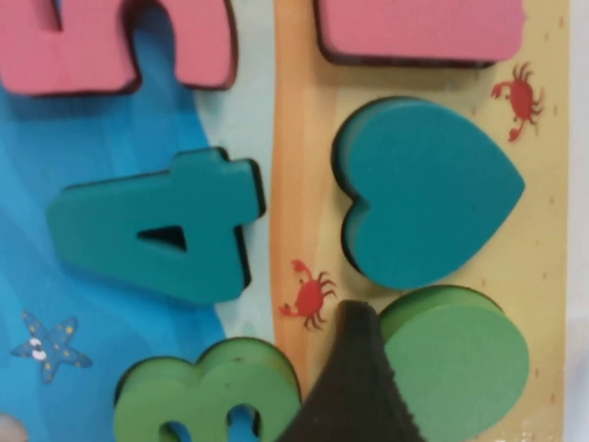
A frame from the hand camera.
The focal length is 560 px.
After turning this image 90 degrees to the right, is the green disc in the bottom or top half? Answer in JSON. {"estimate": "bottom"}
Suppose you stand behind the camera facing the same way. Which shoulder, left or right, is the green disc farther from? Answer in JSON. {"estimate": "left"}
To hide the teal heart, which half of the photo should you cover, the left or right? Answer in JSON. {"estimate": "right"}
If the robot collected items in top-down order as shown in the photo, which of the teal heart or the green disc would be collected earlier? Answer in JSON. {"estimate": "the teal heart"}
